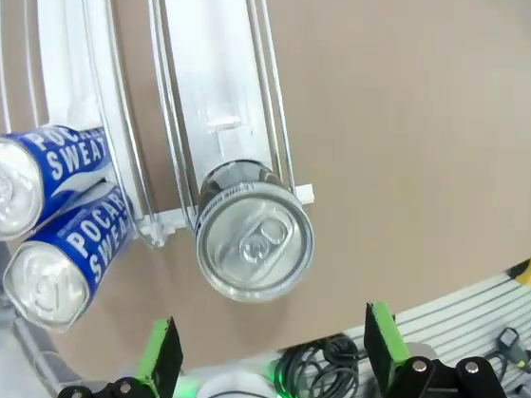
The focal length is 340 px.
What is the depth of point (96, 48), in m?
0.236
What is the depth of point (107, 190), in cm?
24.6
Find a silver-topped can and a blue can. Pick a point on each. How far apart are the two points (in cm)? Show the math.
Silver-topped can: pixel (253, 230), depth: about 15.0 cm
Blue can: pixel (54, 273), depth: about 15.1 cm
Gap in the image plane: about 10.4 cm
Depth gap = 15.1 - 15.0 = 0.1 cm
Distance = sqrt(gap in the image plane^2 + depth gap^2) = sqrt(10.4^2 + 0.1^2) = 10.4 cm
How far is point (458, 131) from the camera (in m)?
0.308
